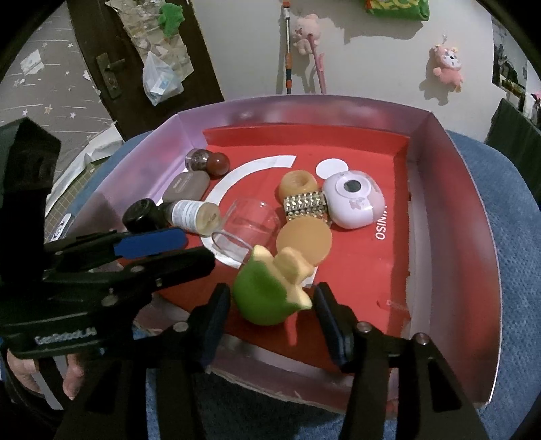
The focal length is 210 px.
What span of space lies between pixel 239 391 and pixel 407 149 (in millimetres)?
251

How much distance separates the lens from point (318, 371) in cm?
10.0

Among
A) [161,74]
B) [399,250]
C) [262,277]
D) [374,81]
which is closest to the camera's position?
[262,277]

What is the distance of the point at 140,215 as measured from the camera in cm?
14.6

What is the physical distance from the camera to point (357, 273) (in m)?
0.129

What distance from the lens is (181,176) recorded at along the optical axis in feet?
0.706

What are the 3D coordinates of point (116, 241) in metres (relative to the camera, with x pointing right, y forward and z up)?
(-0.114, 0.122, -0.005)

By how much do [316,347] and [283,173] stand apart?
0.162 metres

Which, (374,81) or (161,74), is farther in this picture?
(374,81)

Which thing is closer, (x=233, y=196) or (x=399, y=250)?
(x=399, y=250)

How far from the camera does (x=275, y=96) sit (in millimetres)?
182

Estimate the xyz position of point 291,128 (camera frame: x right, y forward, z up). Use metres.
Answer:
(0.023, 0.204, 0.116)

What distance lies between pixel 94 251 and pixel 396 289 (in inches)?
8.34

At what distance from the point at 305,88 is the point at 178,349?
1.344 meters

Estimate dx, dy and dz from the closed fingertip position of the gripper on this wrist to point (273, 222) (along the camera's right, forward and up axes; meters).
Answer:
(0.000, 0.043, 0.047)

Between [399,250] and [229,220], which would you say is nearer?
[399,250]

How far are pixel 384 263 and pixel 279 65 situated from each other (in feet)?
4.292

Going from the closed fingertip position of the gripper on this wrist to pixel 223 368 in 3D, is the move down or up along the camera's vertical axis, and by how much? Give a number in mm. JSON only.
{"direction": "down", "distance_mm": 27}

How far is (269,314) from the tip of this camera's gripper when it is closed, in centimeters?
2.7

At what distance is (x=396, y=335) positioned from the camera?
9.7cm

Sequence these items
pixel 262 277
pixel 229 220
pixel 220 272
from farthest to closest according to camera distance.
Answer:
1. pixel 229 220
2. pixel 220 272
3. pixel 262 277

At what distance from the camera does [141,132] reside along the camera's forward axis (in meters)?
0.777

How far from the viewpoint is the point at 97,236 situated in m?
0.126

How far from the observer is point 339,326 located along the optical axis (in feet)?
0.255

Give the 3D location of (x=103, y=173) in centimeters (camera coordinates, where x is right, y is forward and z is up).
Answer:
(-41.9, 37.5, 15.3)

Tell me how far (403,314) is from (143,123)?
114.7cm

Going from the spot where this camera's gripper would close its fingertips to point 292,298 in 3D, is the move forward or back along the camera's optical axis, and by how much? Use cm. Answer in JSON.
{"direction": "back", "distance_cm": 2.9}
